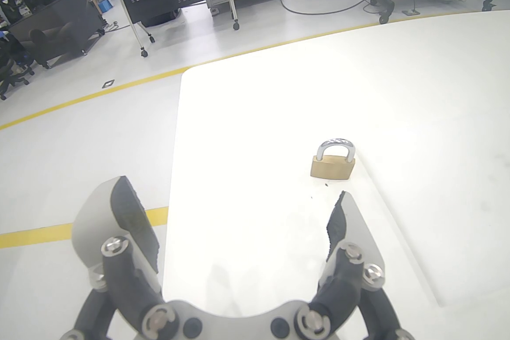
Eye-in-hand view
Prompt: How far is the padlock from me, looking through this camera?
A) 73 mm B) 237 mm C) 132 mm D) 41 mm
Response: B

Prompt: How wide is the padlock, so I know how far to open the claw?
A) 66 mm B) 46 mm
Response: B

